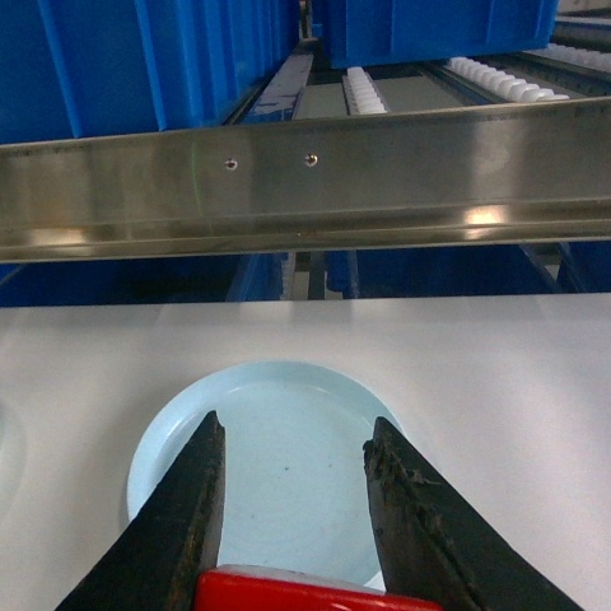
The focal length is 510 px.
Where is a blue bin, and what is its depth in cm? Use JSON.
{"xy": [364, 32], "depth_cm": 75.8}
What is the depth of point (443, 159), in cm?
34.5
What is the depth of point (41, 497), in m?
0.352
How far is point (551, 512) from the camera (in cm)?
30.7
